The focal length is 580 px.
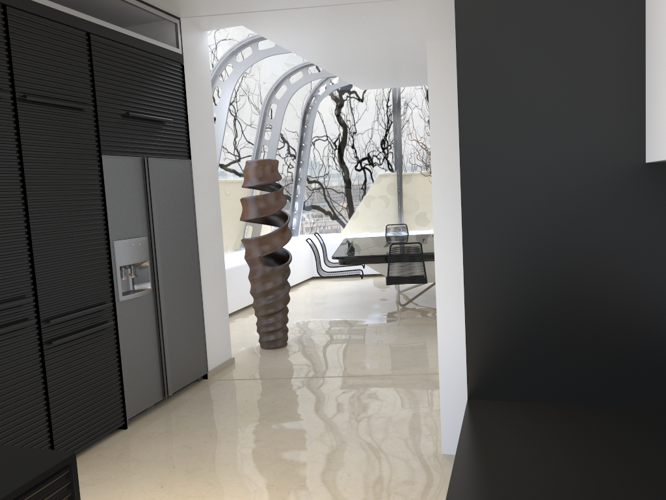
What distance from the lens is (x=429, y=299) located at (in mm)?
7643

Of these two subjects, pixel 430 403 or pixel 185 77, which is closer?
pixel 430 403

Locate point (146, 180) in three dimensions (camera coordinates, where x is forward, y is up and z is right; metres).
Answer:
(4.04, 0.49, -1.31)

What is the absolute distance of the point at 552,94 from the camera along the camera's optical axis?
1553mm

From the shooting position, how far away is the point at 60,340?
328cm

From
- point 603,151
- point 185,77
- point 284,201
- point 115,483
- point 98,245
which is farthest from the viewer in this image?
point 284,201

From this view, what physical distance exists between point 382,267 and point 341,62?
2372mm

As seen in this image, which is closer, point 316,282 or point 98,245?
point 98,245

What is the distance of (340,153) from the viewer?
980 cm

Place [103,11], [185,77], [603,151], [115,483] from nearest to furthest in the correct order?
[603,151]
[115,483]
[103,11]
[185,77]

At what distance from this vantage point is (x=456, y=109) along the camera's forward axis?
2.99m

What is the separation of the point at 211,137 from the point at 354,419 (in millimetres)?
2652

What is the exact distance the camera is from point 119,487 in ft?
9.99

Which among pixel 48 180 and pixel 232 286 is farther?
pixel 232 286

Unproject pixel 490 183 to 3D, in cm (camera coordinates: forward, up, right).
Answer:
(163, 19, 44)

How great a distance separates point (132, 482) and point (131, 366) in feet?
3.14

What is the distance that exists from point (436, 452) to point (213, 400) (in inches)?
71.0

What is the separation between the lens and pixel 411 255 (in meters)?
6.13

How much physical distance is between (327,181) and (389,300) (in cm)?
308

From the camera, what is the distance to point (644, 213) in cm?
152

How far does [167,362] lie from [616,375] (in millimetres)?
3357

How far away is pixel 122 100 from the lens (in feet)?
12.7

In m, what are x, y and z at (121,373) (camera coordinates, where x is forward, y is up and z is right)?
(3.79, -0.81, -1.39)
